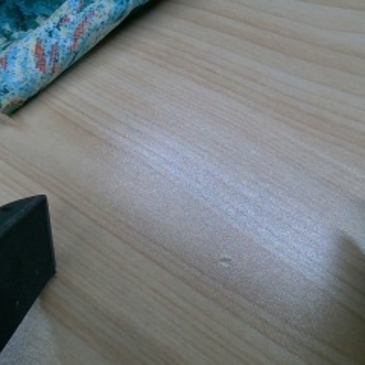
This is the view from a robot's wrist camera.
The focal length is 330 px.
Question: How far is the spot at (274, 177) from me, looking through this camera? Use mm.
Answer: 110 mm

Question: Let me know the depth of the cloth near (11, 46). Use mm.
Answer: 131 mm

Question: Where along the depth axis is the spot at (195, 242), counting from the camera? Use mm.
Answer: 101 mm

Question: How far away from the viewer does the spot at (79, 40) sit? Use mm.
Answer: 131 mm

